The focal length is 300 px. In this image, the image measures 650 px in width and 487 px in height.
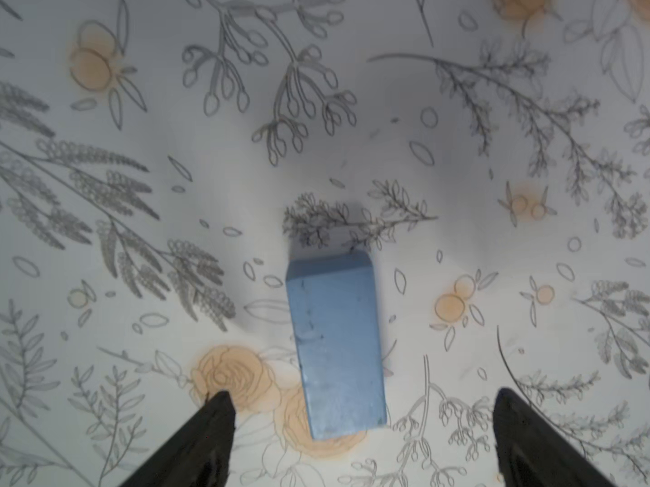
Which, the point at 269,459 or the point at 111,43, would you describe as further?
the point at 269,459

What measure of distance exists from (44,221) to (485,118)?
147 millimetres

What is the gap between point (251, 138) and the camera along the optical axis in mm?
100

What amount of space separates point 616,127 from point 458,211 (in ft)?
0.224

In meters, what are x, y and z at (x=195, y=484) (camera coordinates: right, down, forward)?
(-0.033, 0.059, 0.086)

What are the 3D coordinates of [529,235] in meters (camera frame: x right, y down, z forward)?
(0.082, -0.003, 0.113)

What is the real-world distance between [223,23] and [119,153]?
4.9 centimetres

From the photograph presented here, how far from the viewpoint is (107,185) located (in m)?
0.103

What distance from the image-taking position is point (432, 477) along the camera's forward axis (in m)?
0.142

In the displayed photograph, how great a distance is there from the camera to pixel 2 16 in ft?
0.297

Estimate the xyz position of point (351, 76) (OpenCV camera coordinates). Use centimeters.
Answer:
(0.9, -5.1, 9.6)

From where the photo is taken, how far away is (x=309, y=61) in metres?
0.095

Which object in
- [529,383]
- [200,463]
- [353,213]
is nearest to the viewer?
[200,463]

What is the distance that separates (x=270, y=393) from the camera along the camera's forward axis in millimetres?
126

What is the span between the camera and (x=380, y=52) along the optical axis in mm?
94

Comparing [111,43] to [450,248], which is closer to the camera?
[111,43]

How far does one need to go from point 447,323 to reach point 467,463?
0.072 metres

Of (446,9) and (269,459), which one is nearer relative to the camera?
(446,9)

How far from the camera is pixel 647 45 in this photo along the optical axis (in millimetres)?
95

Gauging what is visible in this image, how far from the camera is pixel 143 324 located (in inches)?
4.56

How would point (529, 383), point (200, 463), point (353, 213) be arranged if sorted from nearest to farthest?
1. point (200, 463)
2. point (353, 213)
3. point (529, 383)

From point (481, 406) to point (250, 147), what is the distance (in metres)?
0.140

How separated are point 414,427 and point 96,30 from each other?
17.3 centimetres
